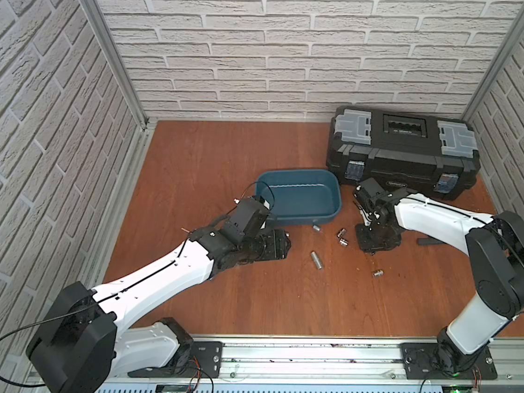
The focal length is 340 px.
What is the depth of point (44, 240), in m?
0.77
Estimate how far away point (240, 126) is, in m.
1.22
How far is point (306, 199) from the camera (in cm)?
104.4
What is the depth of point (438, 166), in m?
0.90
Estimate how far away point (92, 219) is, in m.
0.97
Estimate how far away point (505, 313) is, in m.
0.48
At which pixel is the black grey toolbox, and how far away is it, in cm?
(428, 155), 91.6 cm
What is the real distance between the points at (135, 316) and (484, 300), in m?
0.51
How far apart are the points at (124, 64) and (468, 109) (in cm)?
117.7
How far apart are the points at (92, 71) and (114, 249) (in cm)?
50.0
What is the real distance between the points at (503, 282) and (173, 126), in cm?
107.8
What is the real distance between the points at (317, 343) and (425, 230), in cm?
39.9
